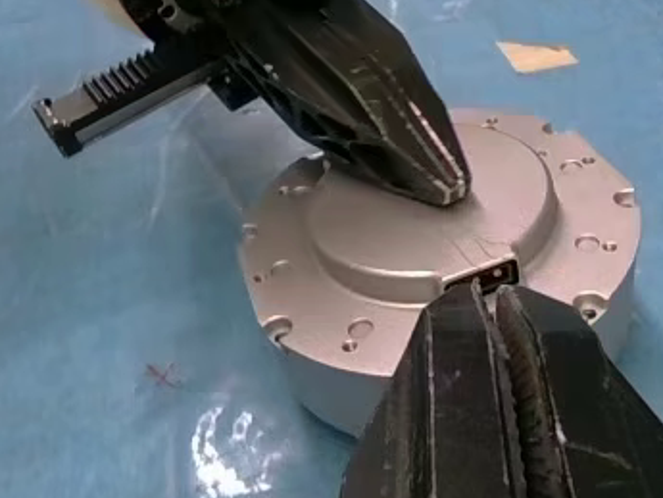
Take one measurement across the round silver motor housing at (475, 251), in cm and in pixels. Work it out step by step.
Physical size ≈ 9.0 cm
Opposite edges: (258, 317), (635, 203)
Apparent size = √((635 − 258)² + (317 − 203)²) = 394 px
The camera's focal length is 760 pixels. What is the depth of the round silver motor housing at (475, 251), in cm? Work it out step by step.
Depth = focal length × physical size ÷ apparent size = 760 × 9.0 ÷ 394 = 17.4 cm
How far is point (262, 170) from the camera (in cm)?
27.7
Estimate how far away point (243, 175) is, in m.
0.28
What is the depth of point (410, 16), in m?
0.35
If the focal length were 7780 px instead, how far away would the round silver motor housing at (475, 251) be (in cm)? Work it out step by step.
Depth = focal length × physical size ÷ apparent size = 7780 × 9.0 ÷ 394 = 177.7 cm
